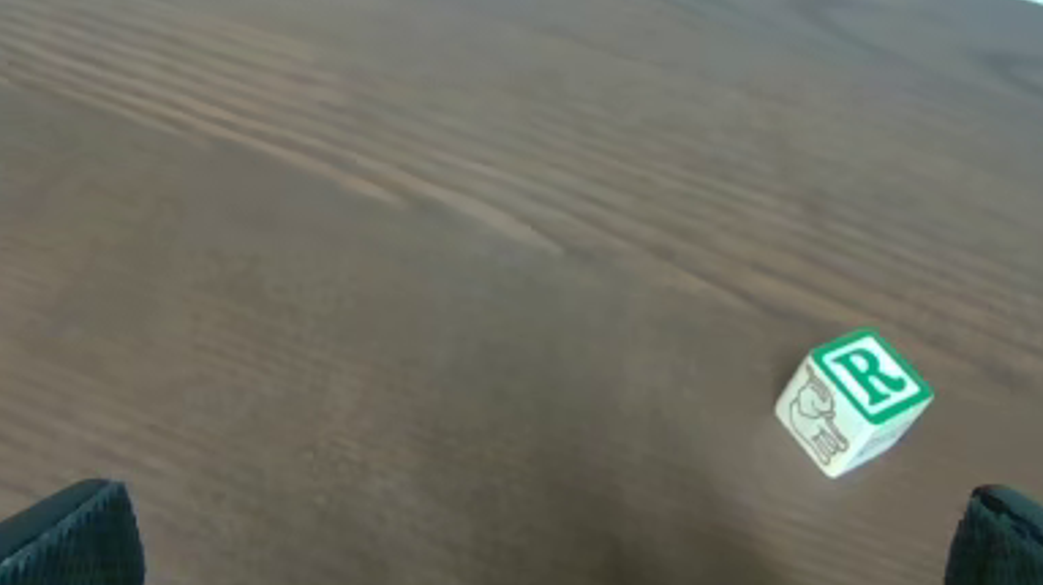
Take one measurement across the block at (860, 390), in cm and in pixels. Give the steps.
Actual size ≈ 4.1 cm
Endpoints: (802, 445), (898, 356)
Size in pixels = sqrt((898 - 802)^2 + (445 - 356)^2) = 131 px
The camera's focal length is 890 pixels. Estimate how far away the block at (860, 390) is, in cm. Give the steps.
Depth = focal length * actual size / size in pixels = 890 * 4.1 / 131 = 27.9 cm
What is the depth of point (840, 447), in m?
0.270
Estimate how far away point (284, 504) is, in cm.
24.2
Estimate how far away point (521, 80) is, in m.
0.402
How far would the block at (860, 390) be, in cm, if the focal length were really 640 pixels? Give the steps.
Depth = focal length * actual size / size in pixels = 640 * 4.1 / 131 = 20.0 cm
